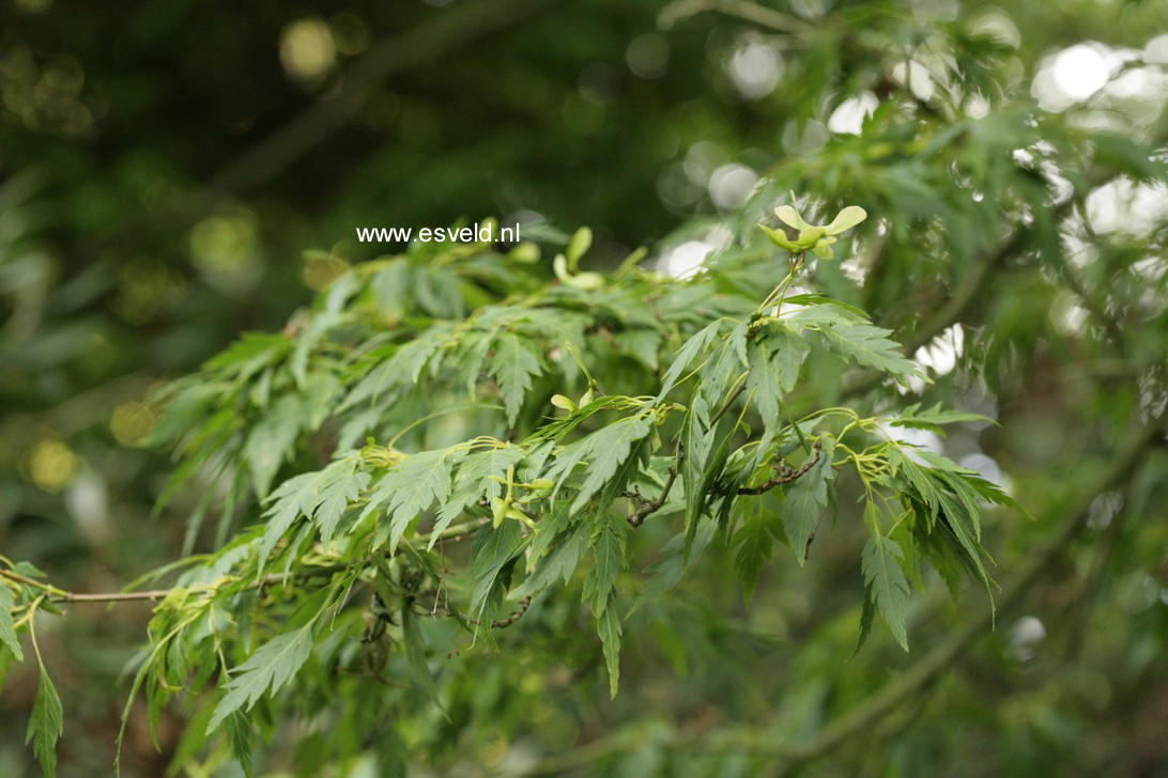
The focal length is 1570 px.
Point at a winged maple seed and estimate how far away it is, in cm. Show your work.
Pixel: (812, 231)
Opposite edges: (766, 234), (866, 217)
Apparent size = sqrt((866 - 766)**2 + (234 - 217)**2) = 101 px
Actual size ~ 4.1 cm
Depth = focal length * actual size / apparent size = 1570 * 4.1 / 101 = 63.7 cm
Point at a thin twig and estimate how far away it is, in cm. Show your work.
Pixel: (784, 476)
Opposite edges: (739, 494), (819, 454)
Apparent size = sqrt((819 - 739)**2 + (494 - 454)**2) = 89 px
Actual size ~ 3.7 cm
Depth = focal length * actual size / apparent size = 1570 * 3.7 / 89 = 65.3 cm
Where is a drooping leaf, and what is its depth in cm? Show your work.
Pixel: (809, 500)
Opposite edges: (796, 558), (828, 437)
Apparent size = sqrt((828 - 796)**2 + (558 - 437)**2) = 125 px
Actual size ~ 5.1 cm
Depth = focal length * actual size / apparent size = 1570 * 5.1 / 125 = 64.1 cm
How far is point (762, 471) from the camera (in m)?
0.66
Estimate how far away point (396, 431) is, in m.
0.81
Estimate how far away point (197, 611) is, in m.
0.73
